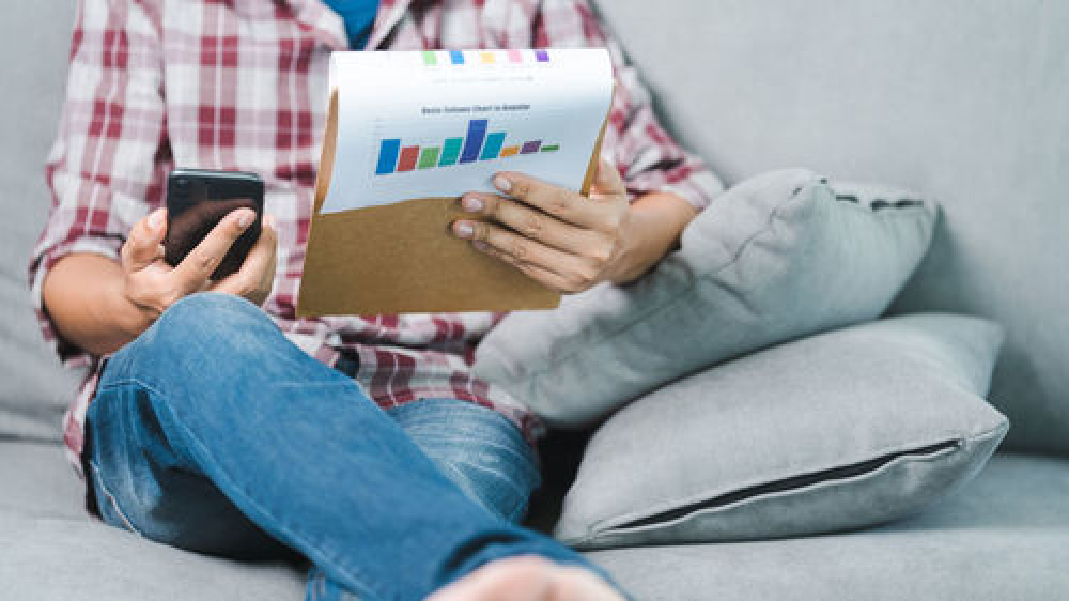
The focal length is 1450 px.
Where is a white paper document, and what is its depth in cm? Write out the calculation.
Position in the image: (462, 120)
Edges: (336, 142), (610, 99)
Apparent span = sqrt((610 - 336)^2 + (142 - 99)^2) = 277 px
True span ≈ 19.9 cm
Distance from the camera = focal length * true span / apparent span = 1450 * 19.9 / 277 = 104.2 cm
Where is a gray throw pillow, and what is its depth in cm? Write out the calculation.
Position in the image: (715, 294)
Edges: (497, 383), (928, 204)
Apparent span = sqrt((928 - 497)^2 + (383 - 204)^2) = 467 px
True span ≈ 40.8 cm
Distance from the camera = focal length * true span / apparent span = 1450 * 40.8 / 467 = 126.7 cm
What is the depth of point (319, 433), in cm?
91.9
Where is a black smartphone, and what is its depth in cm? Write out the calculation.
Position in the image: (208, 210)
Edges: (165, 253), (255, 174)
Apparent span = sqrt((255 - 165)^2 + (253 - 174)^2) = 120 px
True span ≈ 9.0 cm
Distance from the camera = focal length * true span / apparent span = 1450 * 9.0 / 120 = 108.8 cm
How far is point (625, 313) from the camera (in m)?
1.278
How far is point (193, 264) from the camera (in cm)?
109.8
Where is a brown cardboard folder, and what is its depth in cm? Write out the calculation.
Position in the image: (405, 257)
Edges: (308, 240), (559, 296)
Apparent span = sqrt((559 - 308)^2 + (296 - 240)^2) = 257 px
True span ≈ 20.2 cm
Distance from the camera = focal length * true span / apparent span = 1450 * 20.2 / 257 = 114.0 cm
